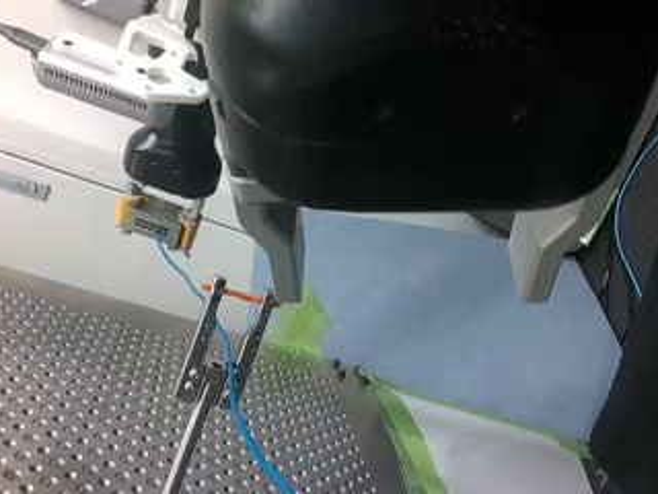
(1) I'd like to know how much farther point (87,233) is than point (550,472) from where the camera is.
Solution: ~40.0 cm.
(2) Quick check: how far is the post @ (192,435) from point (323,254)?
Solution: ~81.2 cm.
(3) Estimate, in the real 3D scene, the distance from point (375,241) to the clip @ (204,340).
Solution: ~89.1 cm.
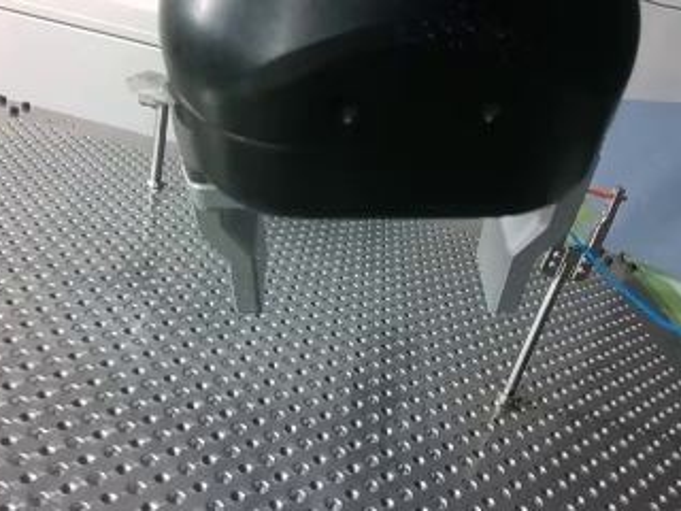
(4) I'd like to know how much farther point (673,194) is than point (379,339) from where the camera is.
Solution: ~57.8 cm.
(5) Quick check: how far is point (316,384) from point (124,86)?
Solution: ~99.0 cm.
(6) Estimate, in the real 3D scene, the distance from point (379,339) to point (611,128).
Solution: ~87.2 cm.
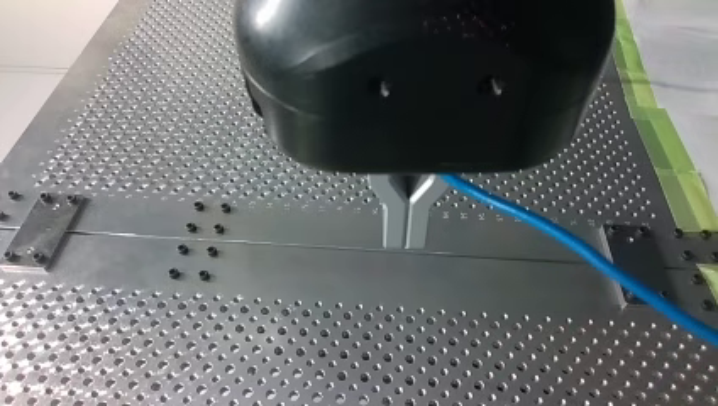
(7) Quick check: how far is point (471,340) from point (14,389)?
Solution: ~40.4 cm.
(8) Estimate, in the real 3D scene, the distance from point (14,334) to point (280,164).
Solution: ~31.7 cm.
